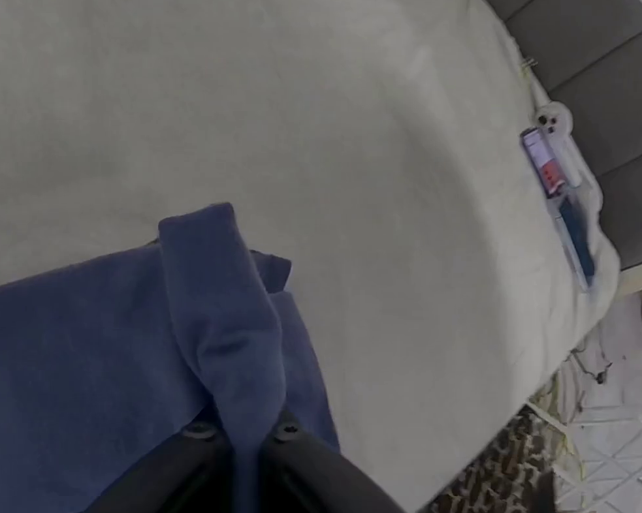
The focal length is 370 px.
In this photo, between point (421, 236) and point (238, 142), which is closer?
point (238, 142)

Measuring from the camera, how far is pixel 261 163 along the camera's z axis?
0.715ft

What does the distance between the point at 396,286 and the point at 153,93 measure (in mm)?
203

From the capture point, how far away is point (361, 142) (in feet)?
0.90

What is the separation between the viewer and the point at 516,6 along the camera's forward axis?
0.54 metres

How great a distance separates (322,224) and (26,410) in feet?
0.62

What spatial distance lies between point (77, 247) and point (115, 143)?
0.06 metres

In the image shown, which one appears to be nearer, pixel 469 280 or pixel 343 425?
pixel 343 425

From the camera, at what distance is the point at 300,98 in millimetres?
254

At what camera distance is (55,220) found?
142 millimetres

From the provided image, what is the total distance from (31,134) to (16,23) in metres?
0.09

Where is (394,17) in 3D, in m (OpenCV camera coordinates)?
(0.100, -0.280, 0.378)

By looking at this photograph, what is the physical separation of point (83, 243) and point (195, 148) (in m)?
0.08

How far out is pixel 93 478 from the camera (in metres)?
0.11

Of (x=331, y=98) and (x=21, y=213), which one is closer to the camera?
(x=21, y=213)

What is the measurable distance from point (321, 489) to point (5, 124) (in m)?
0.21

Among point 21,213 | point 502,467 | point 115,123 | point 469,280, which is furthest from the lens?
point 502,467

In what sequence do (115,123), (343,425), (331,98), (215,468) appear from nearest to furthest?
(215,468) < (115,123) < (343,425) < (331,98)

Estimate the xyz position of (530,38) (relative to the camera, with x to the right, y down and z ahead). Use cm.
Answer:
(40.2, -38.3, 53.8)

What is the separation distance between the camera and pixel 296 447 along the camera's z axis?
0.09 m

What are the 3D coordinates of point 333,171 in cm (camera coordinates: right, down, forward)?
(0.9, -5.8, 25.0)

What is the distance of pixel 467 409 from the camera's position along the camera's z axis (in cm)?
27.9

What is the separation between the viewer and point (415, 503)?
0.765 ft
